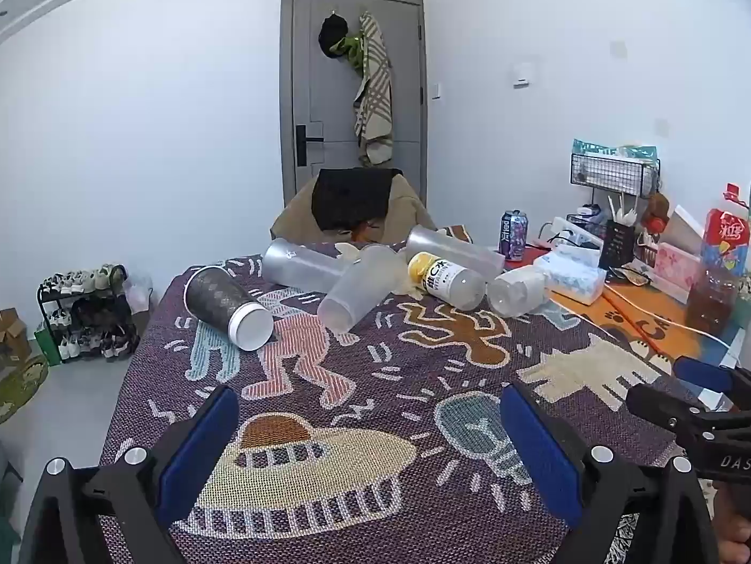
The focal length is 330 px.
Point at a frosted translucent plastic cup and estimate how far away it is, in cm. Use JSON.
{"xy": [289, 264], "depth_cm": 55.4}
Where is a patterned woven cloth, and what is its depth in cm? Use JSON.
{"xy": [369, 496], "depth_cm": 22.5}
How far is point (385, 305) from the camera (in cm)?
52.6
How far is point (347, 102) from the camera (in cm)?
166.3
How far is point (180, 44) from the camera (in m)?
1.20
